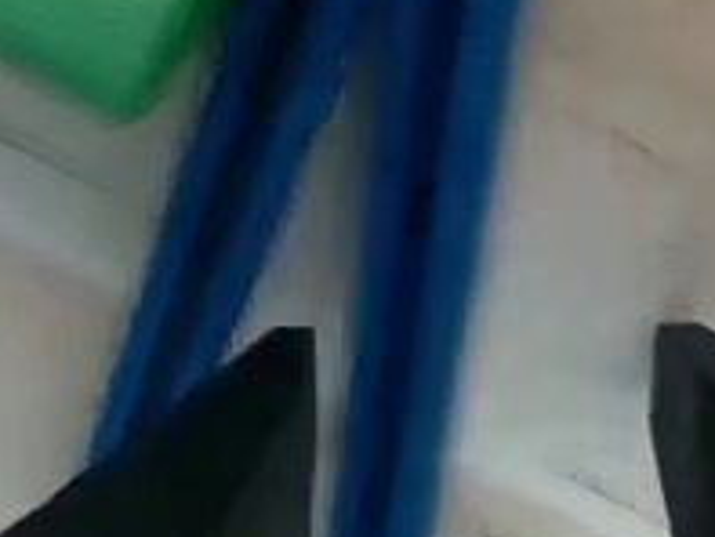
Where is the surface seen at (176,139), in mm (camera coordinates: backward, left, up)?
(-106, 16, 12)

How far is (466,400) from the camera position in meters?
0.116

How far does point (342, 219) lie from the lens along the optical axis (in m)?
0.104

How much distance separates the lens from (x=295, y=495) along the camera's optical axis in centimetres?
9.4

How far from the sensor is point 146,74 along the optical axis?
8.1 cm

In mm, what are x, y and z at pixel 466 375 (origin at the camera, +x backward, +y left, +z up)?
(-113, -10, -10)

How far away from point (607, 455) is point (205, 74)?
53 millimetres

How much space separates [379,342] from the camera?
0.108 m

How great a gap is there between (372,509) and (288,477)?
0.099 feet

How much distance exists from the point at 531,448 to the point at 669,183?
1.25 inches

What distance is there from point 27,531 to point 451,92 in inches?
1.83

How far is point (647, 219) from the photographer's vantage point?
10.2 cm

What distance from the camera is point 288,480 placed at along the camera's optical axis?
9.0 centimetres

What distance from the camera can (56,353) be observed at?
122 mm

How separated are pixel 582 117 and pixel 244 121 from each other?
28 mm

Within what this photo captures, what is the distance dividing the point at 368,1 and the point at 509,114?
0.016 metres

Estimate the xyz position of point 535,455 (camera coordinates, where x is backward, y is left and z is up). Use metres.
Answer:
(-0.118, -0.018, -0.018)

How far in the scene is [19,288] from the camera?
0.119m
